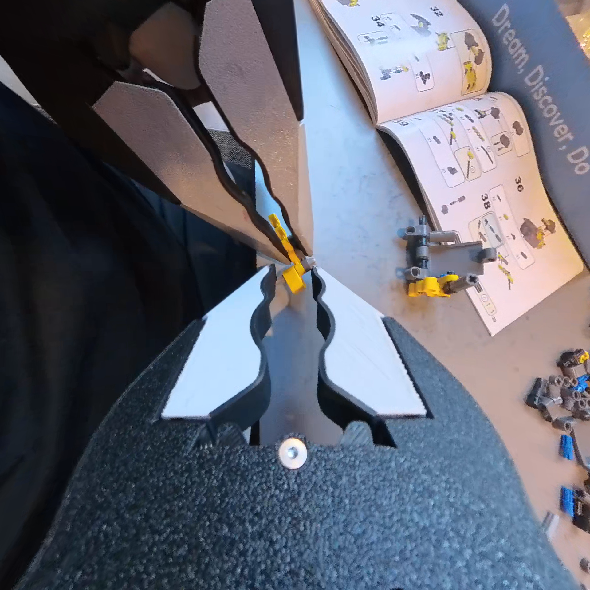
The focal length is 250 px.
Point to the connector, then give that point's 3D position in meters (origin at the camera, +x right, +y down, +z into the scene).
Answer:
(293, 278), at (-0.001, -0.009, 0.142)

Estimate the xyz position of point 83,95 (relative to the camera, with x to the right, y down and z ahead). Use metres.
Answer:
(-0.072, -0.068, 0.084)

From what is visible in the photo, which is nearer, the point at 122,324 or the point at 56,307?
the point at 56,307

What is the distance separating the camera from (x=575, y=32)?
0.586 feet

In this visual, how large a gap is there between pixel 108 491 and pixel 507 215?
0.926ft

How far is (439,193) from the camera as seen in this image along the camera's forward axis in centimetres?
18.3

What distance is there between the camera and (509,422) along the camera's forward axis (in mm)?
176

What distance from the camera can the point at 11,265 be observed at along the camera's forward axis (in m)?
0.10

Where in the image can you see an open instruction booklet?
(479,159)

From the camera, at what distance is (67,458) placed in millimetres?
110

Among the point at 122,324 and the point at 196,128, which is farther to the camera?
the point at 122,324

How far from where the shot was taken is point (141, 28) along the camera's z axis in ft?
0.28

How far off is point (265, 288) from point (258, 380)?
55 millimetres

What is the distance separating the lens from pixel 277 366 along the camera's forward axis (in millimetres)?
146

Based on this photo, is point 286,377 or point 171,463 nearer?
point 171,463

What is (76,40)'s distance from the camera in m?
0.08

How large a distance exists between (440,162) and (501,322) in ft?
0.42

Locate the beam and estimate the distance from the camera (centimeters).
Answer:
(281, 236), 13.9 centimeters

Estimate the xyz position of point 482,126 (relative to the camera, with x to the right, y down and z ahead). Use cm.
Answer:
(15.0, -13.5, 19.8)

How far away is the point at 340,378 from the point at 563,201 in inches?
11.12
